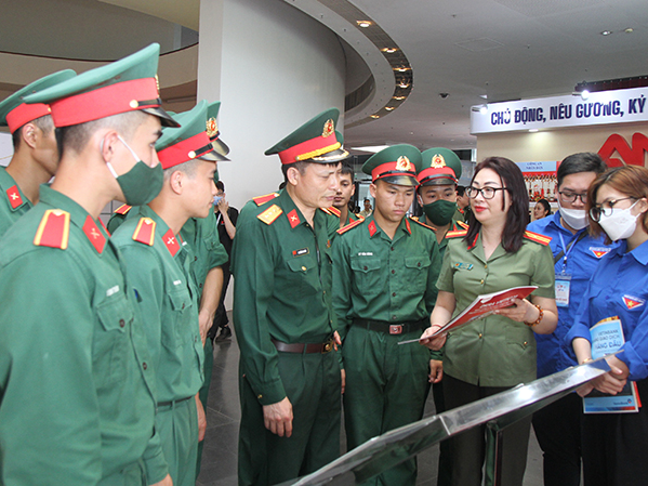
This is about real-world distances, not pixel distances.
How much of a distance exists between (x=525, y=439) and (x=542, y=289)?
61 centimetres

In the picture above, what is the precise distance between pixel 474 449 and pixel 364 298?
831mm

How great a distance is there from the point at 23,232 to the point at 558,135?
8558 mm

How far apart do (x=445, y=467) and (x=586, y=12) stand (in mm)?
6999

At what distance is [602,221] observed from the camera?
6.28 feet

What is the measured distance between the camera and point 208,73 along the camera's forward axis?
6.27 meters

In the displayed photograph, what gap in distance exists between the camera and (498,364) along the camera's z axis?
2.08 m

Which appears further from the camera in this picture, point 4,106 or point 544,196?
point 544,196

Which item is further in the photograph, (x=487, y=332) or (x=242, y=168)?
(x=242, y=168)

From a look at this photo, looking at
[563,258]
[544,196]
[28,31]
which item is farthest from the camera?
[28,31]

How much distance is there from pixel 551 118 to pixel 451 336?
6954mm

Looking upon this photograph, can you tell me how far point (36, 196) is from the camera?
187cm

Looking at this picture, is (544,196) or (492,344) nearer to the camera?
(492,344)

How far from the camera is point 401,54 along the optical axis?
9050 mm

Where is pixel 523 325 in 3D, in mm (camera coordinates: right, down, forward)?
(831, 343, 2129)

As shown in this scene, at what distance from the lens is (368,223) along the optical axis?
2652mm

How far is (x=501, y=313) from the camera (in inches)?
75.6

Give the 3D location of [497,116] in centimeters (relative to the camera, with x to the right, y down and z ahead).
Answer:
(295, -216, 869)

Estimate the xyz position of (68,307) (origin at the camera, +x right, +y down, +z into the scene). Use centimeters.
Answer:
(-47, 12, 94)

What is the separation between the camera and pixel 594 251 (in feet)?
7.96

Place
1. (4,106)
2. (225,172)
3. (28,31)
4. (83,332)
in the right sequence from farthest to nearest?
(28,31) → (225,172) → (4,106) → (83,332)

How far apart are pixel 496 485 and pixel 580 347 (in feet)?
2.70

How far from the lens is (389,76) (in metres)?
10.2
